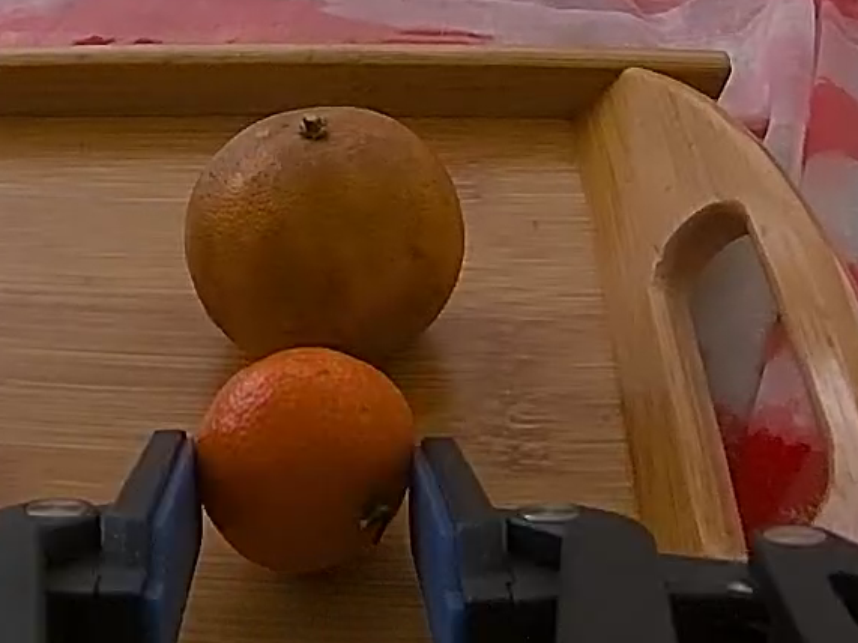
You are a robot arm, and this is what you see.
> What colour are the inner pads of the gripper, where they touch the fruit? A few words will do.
Dark blue
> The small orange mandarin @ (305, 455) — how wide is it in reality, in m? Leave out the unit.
0.027
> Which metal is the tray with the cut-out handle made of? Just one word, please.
Wood
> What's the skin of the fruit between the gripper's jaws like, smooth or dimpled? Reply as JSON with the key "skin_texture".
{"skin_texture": "dimpled"}
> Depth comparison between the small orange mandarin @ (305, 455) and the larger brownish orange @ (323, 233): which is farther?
larger brownish orange
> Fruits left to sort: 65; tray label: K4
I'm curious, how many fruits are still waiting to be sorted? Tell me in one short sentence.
There are 65 fruits left to sort.
